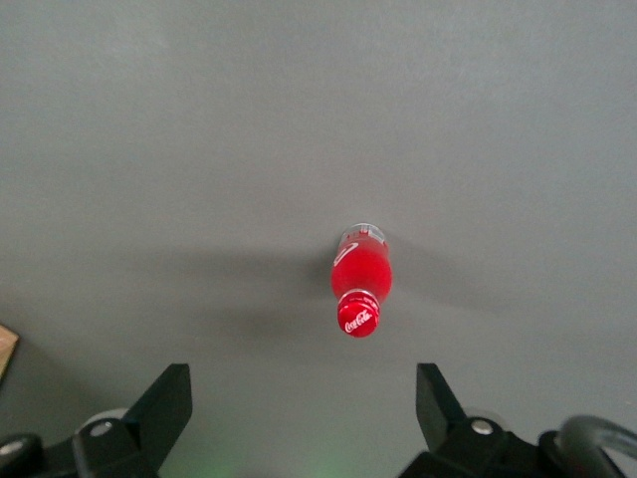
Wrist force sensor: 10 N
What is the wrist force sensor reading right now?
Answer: The wrist force sensor reads 10 N.
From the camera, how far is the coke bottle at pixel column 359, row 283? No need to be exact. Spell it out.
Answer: Two hundred seventy-two millimetres.
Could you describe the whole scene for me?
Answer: The camera looks down on a smooth grey surface with one small Coca-Cola bottle near the middle, casting soft shadows to either side. Two black gripper fingers reach in from the bottom corners, and a bit of something light brown shows at the left edge. The rest of the surface is empty.
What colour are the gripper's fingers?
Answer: Black.
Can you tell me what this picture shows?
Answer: A small Coca-Cola bottle stands on a plain grey surface in front of a robot gripper's two black fingers.
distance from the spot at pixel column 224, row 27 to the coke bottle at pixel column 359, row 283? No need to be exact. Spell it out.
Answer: Two hundred ninety-three millimetres.
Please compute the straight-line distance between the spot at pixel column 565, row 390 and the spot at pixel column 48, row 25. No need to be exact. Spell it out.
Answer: Six hundred ninety-four millimetres.
